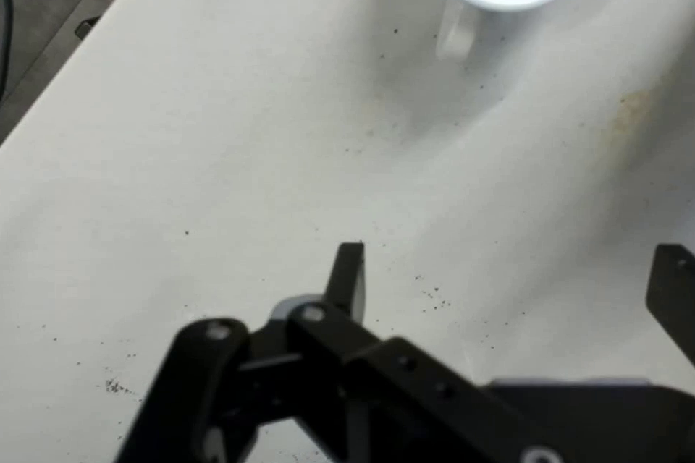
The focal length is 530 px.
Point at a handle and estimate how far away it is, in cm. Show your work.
Position in the image: (462, 14)
Endpoints: (440, 25), (476, 34)
Size in pixels = √((476 - 440)² + (34 - 25)²) = 37 px
True size ≈ 1.4 cm
Depth = focal length · true size / size in pixels = 530 · 1.4 / 37 = 20.1 cm
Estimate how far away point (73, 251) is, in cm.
23.7
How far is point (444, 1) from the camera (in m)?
0.201
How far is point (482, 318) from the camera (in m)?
0.273
